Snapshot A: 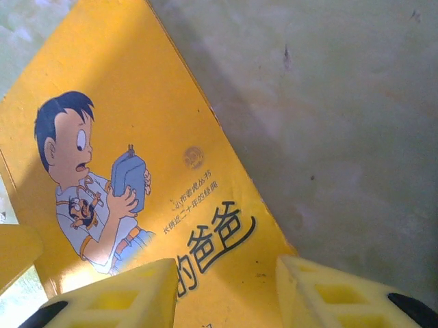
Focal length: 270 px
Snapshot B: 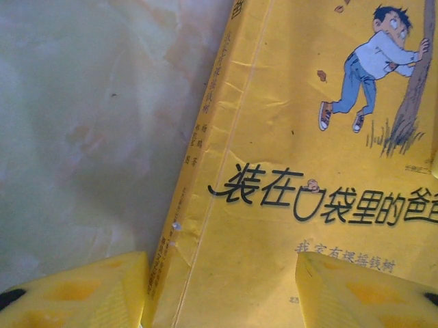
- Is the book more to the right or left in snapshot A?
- left
